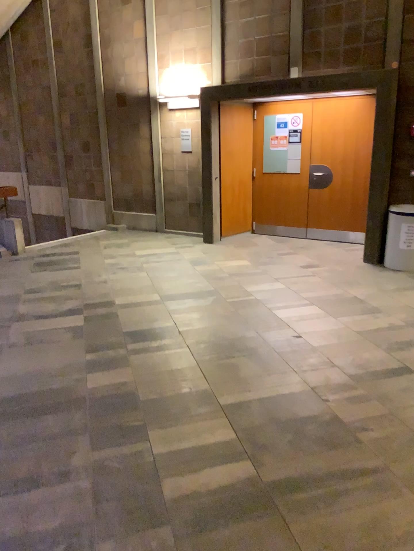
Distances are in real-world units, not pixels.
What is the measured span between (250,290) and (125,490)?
290 centimetres

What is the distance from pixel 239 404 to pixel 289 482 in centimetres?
66

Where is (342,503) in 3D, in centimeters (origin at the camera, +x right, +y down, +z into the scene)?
(58, 100, 195)

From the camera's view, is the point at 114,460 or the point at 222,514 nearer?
the point at 222,514

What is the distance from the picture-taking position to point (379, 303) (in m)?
4.34

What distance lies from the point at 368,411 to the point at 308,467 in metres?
0.63

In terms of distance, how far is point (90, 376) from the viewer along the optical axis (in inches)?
120

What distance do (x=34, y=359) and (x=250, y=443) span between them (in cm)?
178

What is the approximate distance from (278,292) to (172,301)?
1091 mm

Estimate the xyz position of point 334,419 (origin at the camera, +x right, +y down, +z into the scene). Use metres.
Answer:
(0.71, 0.83, 2.54)

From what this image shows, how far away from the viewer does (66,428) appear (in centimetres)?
250

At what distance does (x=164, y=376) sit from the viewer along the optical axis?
119 inches

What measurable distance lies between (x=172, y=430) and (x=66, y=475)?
579mm

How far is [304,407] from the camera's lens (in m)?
2.67

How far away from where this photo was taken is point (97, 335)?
12.1 feet

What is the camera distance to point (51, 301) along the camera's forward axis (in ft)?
14.8

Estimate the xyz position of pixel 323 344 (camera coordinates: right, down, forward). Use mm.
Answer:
(890, 569, 3475)

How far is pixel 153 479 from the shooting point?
2107mm

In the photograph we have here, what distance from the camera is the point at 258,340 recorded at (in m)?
3.56
